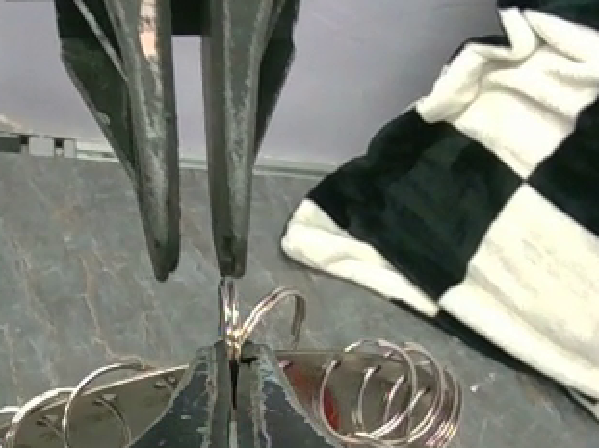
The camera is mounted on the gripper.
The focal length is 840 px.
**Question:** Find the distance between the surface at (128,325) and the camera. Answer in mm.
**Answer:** 578mm

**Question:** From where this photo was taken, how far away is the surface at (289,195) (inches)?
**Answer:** 29.1in

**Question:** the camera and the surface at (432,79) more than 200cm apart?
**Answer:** no

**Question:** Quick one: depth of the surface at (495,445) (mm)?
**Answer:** 601mm

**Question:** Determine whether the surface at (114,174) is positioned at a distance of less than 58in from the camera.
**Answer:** yes

